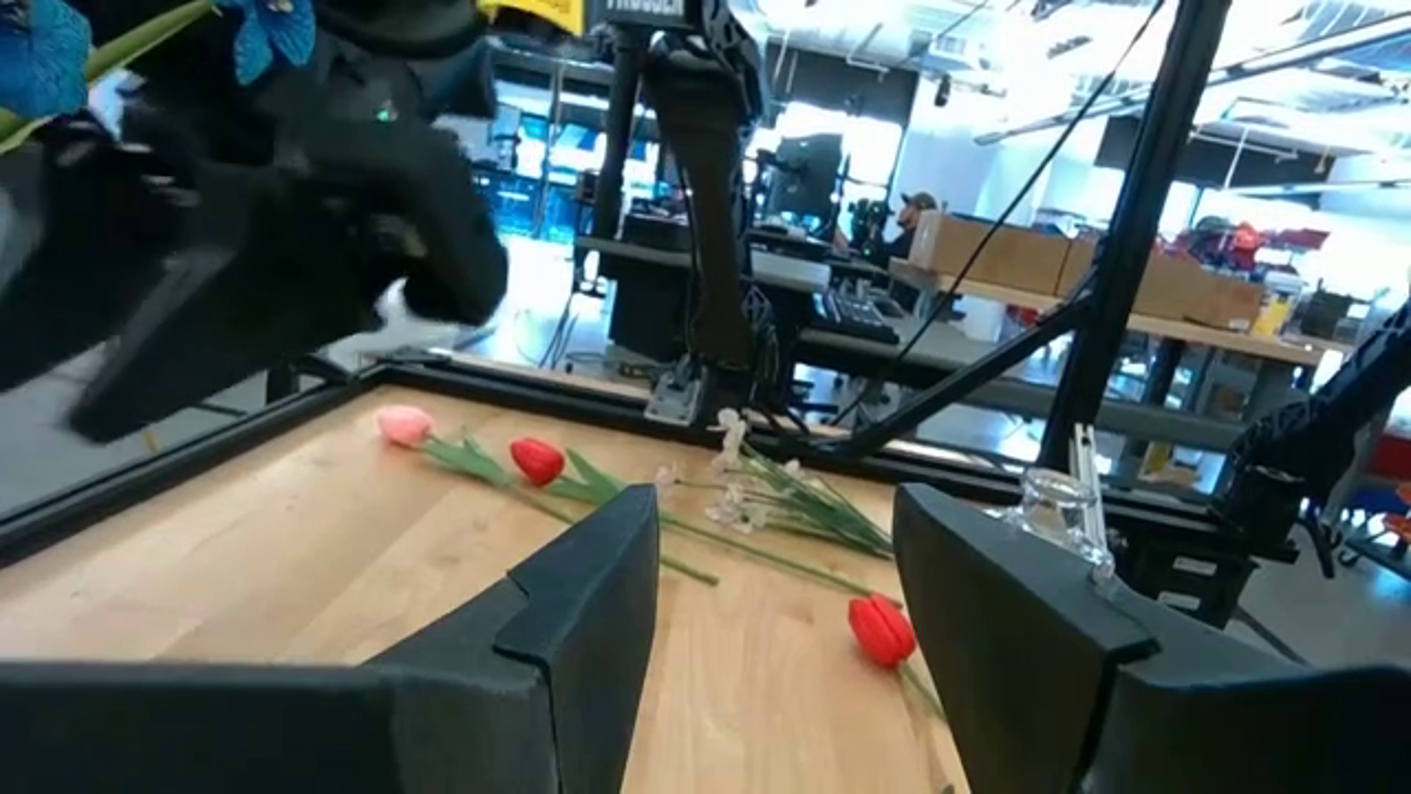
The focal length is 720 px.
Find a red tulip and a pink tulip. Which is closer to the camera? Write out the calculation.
Red tulip: pixel (878, 625), depth ≈ 43.8 cm
Pink tulip: pixel (404, 422), depth ≈ 62.2 cm
Compare the depths: 43.8 < 62.2
Closer to the camera: red tulip
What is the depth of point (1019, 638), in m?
0.072
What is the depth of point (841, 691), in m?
0.410
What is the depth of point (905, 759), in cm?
36.6
